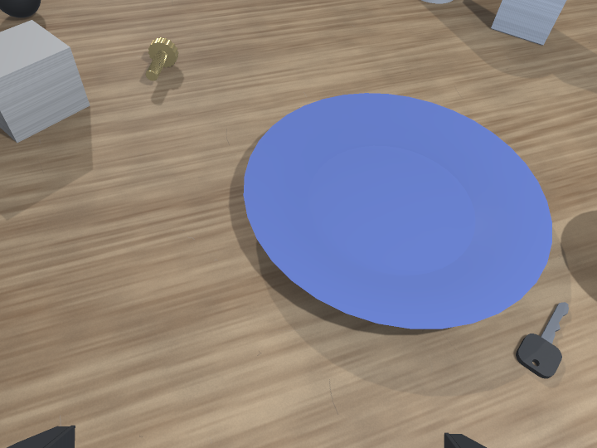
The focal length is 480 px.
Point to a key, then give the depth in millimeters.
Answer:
[543,347], 274 millimeters

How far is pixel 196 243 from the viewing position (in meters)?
0.306

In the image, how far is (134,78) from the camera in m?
0.405

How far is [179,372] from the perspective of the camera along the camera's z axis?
255mm

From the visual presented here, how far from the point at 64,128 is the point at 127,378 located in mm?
208

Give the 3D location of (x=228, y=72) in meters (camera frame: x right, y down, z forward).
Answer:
(-0.061, -0.131, 0.418)

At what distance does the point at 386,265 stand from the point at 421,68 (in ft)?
0.743

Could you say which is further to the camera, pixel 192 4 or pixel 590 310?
pixel 192 4

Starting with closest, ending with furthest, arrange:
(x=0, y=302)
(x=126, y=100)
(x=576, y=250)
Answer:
1. (x=0, y=302)
2. (x=576, y=250)
3. (x=126, y=100)

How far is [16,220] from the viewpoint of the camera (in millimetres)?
308

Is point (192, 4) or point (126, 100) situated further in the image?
point (192, 4)

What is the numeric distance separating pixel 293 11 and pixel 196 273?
319 millimetres

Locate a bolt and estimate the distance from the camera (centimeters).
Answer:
[161,56], 39.9 centimeters

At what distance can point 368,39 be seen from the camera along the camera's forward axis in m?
0.466

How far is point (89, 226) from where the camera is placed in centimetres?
30.9

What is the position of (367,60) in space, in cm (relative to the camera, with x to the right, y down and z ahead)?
(6.4, -15.1, 44.4)

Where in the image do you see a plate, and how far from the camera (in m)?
(398, 211), 0.329 m

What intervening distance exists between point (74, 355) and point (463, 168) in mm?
283

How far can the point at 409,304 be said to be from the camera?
27.3cm

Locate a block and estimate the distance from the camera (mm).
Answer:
[36,80], 335 mm

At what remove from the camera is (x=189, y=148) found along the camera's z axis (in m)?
0.358
